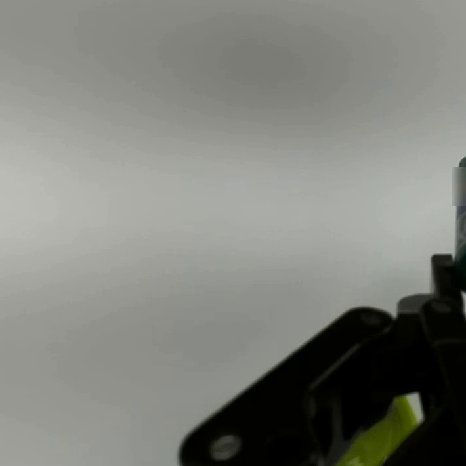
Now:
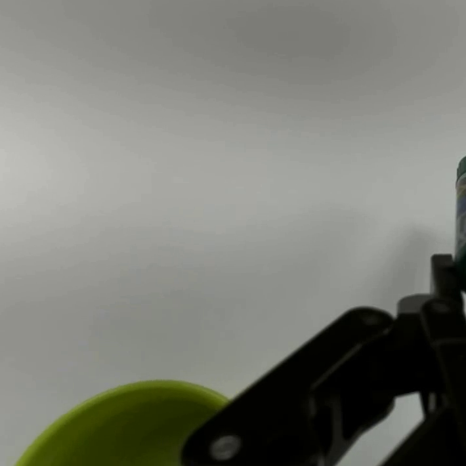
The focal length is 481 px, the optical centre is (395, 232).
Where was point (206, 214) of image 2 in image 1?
[281, 234]
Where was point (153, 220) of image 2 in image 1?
[243, 249]
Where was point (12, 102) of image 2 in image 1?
[104, 179]
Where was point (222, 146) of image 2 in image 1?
[277, 177]
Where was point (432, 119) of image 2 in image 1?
[435, 114]
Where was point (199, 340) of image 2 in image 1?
[305, 331]
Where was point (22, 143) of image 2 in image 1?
[124, 211]
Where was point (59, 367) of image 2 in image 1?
[211, 373]
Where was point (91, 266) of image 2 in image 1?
[209, 294]
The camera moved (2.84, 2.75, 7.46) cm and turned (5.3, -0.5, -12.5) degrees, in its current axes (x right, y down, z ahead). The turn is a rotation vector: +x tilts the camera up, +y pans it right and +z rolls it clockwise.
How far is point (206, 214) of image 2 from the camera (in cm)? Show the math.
In image 1: (281, 234)
Lens distortion: small
Without the rotation = (281, 234) rotated by (-5.3, 0.5, 12.5) degrees = (283, 254)
Shift in x = 283 - 206 = 77 px
Pixels from centre = 283 - 395 = -112 px
Depth = (focal length × move right - pixels from centre × move ahead) / shift = (481 × 2.84 - (-112) × 7.46) / 77 = (1366.04 - (-835.52)) / 77 = 2201.56 / 77 = 28.6 cm
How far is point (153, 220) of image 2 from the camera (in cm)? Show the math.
In image 1: (243, 249)
Lens distortion: small
Without the rotation = (243, 249) rotated by (-5.3, 0.5, 12.5) degrees = (242, 260)
Shift in x = 242 - 153 = 89 px
Pixels from centre = 242 - 395 = -153 px
Depth = (focal length × move right - pixels from centre × move ahead) / shift = (481 × 2.84 - (-153) × 7.46) / 89 = (1366.04 - (-1141.38)) / 89 = 2507.42 / 89 = 28.2 cm
